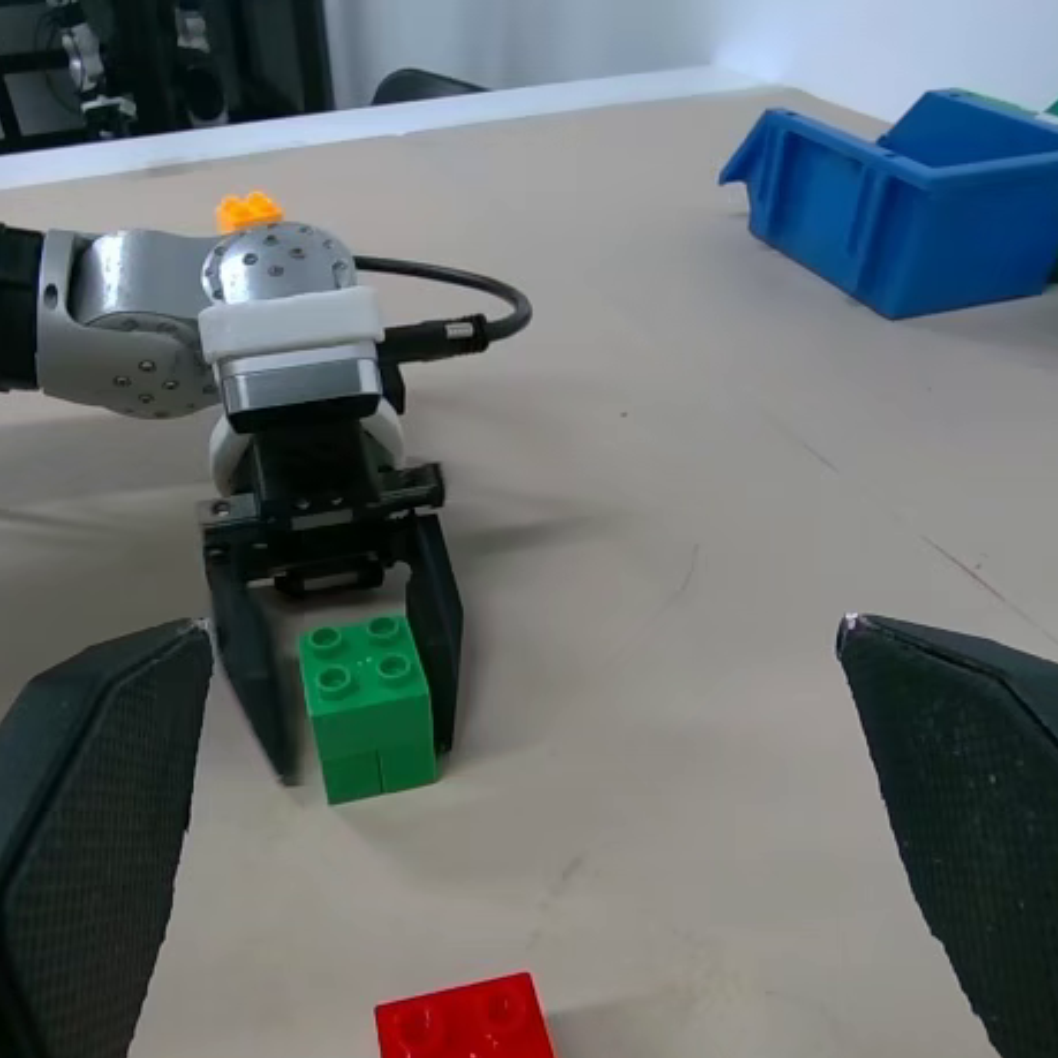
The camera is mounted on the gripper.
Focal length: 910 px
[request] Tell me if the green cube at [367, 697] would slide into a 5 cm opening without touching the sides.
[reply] yes
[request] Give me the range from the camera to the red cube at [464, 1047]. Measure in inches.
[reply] 6.6 in
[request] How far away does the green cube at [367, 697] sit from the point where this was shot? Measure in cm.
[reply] 23.7 cm
